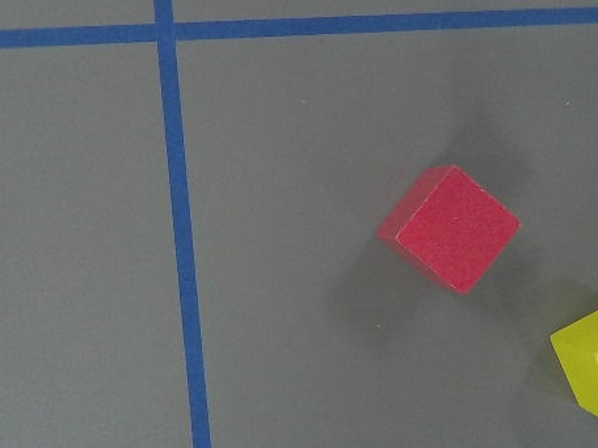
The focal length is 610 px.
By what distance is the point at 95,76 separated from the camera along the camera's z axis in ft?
1.124

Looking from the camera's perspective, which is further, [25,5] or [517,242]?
[517,242]

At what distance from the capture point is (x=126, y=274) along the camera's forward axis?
0.349 metres

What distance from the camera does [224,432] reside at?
0.358 metres

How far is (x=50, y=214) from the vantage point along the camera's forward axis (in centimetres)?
34.4

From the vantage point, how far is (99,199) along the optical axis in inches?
13.61

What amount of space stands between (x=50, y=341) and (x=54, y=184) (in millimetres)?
88

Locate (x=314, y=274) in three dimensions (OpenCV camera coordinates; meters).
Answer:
(0.009, 0.030, 0.359)

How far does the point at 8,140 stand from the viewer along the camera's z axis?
0.340m

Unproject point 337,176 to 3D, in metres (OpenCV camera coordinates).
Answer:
(0.023, -0.028, 0.358)

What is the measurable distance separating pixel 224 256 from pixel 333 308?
0.234 ft

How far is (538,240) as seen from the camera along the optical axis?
371 millimetres

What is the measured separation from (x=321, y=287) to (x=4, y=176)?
7.38 inches

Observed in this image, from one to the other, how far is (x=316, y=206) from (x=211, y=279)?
74 millimetres

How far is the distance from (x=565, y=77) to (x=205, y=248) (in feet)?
0.793

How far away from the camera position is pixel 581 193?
0.373 m

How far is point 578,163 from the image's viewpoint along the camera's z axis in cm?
37.2

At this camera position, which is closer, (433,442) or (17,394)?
(17,394)

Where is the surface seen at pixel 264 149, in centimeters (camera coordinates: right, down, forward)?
(-2.0, -4.3, 35.3)

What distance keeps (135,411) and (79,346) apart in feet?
0.162

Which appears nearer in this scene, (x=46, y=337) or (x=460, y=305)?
(x=46, y=337)
